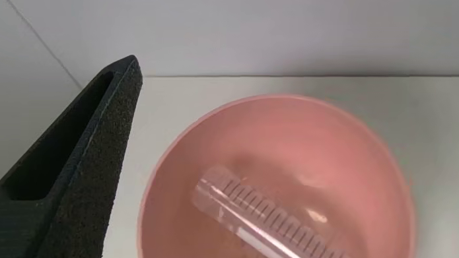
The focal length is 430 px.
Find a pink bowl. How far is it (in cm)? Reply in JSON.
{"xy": [292, 143], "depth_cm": 29.4}
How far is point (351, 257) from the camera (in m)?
0.266
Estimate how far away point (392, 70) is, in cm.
36.0
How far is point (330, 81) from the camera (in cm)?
36.5
